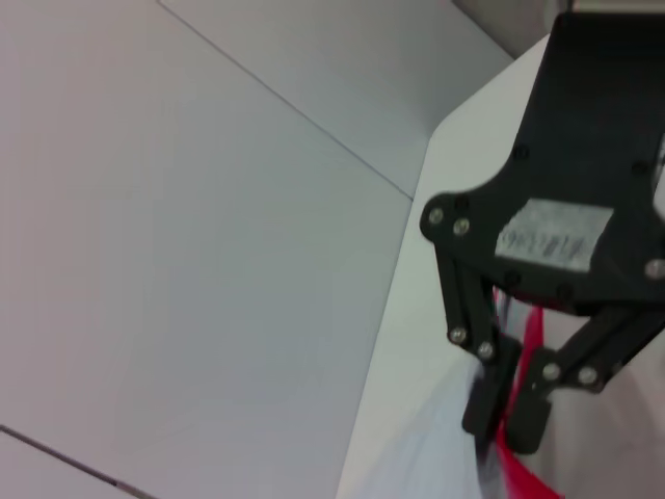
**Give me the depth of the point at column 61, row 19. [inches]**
20.4 inches

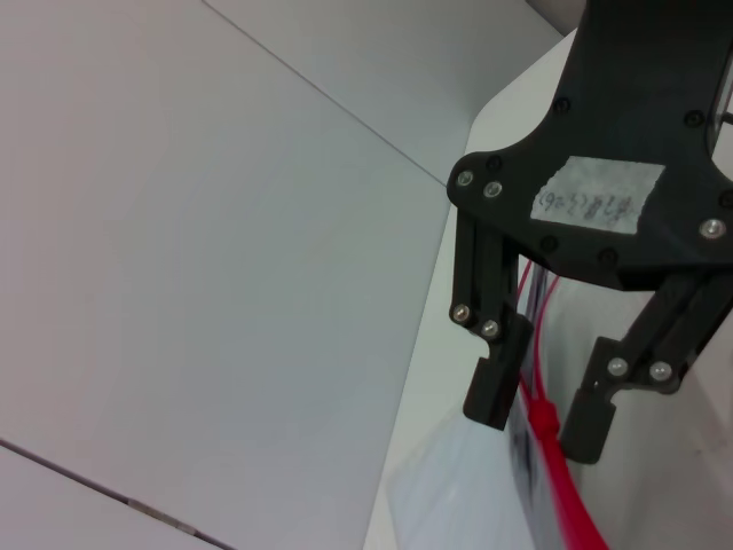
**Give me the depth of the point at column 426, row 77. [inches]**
27.5 inches

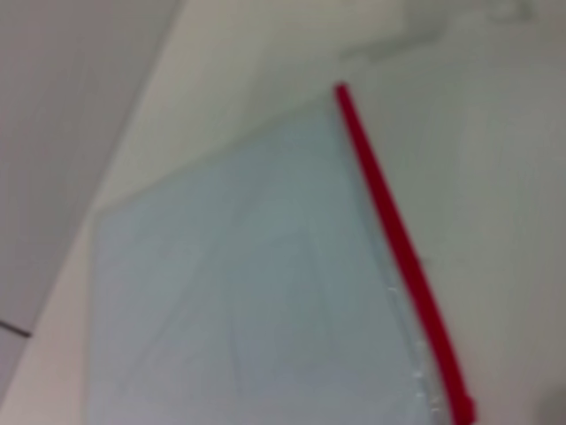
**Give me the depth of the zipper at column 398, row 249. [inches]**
11.7 inches

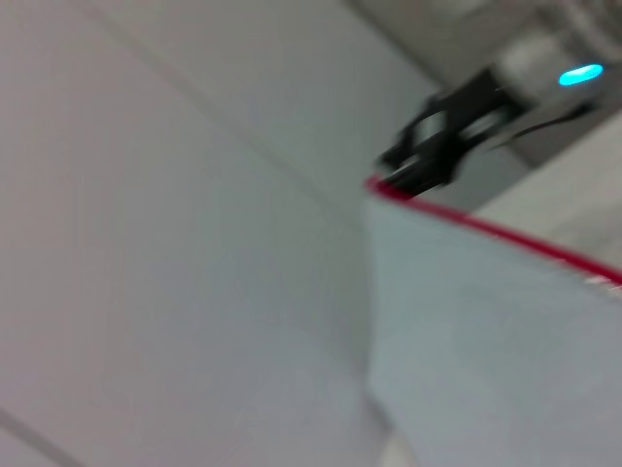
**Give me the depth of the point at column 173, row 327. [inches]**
21.8 inches

